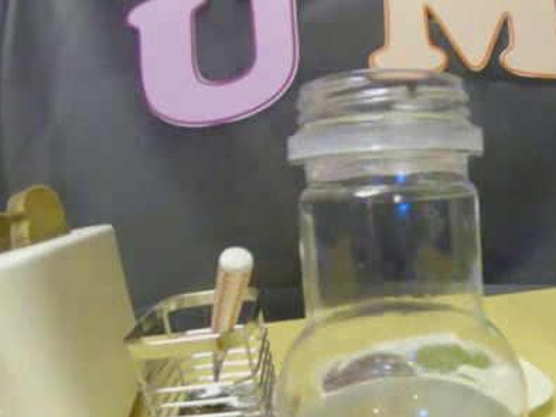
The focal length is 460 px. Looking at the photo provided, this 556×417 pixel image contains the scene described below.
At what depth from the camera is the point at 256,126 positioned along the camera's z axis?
65.9cm

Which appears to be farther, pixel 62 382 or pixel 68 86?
pixel 68 86

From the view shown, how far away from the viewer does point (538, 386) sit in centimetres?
24.0

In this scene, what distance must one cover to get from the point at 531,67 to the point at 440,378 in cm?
68.5

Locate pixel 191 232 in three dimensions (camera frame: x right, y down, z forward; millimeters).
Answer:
(-127, 35, 676)

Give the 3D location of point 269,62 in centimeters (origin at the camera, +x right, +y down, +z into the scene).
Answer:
(-2.6, -24.6, 65.6)

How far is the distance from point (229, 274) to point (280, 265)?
0.466m

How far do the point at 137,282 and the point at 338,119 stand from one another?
0.654 m

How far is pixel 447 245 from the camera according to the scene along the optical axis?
0.087 m

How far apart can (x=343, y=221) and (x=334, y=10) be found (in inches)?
25.85

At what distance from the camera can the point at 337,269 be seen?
0.092 meters

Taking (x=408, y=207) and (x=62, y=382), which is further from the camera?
(x=62, y=382)

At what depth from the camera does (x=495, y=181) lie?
61.2cm

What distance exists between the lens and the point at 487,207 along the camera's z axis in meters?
0.616

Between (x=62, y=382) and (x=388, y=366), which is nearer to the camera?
(x=388, y=366)

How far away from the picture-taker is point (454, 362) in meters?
0.082

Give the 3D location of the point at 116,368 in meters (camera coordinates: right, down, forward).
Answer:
(-0.129, 0.125, 0.319)

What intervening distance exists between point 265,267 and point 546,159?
1.475 ft

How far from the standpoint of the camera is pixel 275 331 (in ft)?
1.590

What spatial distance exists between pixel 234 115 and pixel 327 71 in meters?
0.146

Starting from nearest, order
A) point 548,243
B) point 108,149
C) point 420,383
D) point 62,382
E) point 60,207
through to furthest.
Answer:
1. point 420,383
2. point 62,382
3. point 60,207
4. point 548,243
5. point 108,149

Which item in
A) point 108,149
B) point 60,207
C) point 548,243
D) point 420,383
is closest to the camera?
point 420,383

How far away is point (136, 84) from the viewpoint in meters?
0.684
